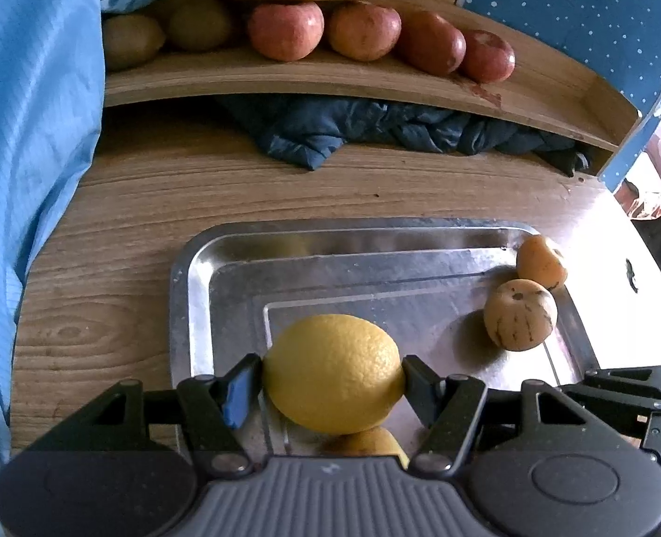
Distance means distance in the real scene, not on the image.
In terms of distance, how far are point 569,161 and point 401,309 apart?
37.3cm

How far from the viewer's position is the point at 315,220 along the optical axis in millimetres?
233

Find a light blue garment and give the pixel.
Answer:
(10, 140)

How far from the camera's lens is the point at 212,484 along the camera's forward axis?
0.051 metres

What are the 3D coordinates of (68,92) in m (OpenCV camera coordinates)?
(-0.175, -0.119, 0.160)

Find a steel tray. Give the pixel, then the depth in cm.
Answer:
(190, 280), 19.0 cm

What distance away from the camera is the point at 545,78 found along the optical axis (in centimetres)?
38.0

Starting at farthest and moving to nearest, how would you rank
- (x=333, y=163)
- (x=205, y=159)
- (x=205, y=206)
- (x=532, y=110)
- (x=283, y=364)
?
(x=532, y=110), (x=333, y=163), (x=205, y=159), (x=205, y=206), (x=283, y=364)

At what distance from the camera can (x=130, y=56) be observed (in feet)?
0.683

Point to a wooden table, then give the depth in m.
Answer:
(109,233), 0.214 m

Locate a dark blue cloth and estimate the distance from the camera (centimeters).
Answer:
(375, 128), 30.2 centimeters

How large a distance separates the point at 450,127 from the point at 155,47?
0.948 ft

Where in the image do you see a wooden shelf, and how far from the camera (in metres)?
(352,81), 0.259 metres

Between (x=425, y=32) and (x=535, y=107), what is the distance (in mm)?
176

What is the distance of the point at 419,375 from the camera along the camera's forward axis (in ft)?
0.394

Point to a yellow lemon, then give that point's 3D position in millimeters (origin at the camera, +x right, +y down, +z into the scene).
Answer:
(332, 372), at (1, 38, 125)

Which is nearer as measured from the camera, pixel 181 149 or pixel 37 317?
pixel 37 317

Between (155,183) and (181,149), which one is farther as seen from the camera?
(181,149)

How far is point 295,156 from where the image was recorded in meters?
0.280

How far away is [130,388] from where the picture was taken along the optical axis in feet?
0.275

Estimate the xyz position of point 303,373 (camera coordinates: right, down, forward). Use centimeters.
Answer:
(-1.0, 3.9, 12.6)

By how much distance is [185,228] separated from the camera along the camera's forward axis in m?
0.229

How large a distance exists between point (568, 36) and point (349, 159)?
1.334 ft
